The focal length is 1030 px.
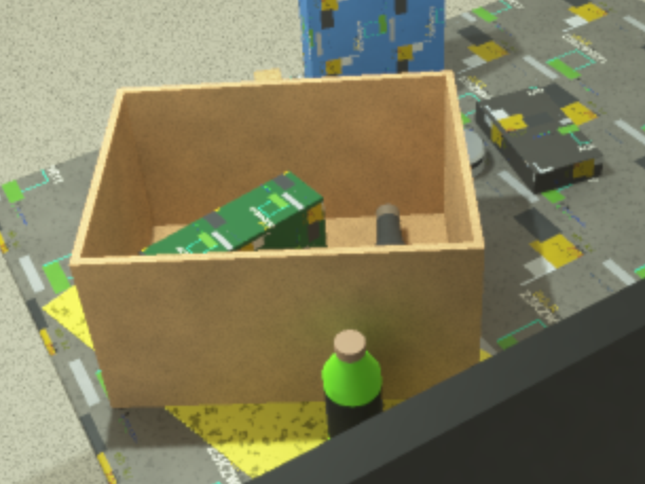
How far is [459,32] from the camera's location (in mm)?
1664

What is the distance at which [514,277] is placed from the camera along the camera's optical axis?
1.257 m

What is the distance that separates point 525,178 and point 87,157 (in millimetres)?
623

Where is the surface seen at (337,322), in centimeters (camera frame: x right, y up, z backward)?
(1.5, -8.0, -105.0)

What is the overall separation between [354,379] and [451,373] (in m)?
0.145

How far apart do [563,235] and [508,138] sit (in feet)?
0.548

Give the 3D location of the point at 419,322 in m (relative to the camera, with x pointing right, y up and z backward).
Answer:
(0.098, -0.080, -1.050)

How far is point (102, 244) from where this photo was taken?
1.091 metres

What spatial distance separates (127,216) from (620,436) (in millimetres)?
828

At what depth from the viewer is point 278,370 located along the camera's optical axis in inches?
43.41

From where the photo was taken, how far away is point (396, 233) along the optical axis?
1.254 meters

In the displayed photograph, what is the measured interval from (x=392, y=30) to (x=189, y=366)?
588mm

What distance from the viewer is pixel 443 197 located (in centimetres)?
132.1

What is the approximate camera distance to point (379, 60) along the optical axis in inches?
57.15

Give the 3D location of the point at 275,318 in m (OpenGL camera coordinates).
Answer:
(-0.047, -0.076, -1.047)

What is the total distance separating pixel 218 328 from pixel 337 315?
0.401ft

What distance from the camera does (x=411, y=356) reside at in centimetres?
108.5

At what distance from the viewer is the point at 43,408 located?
2.354 meters
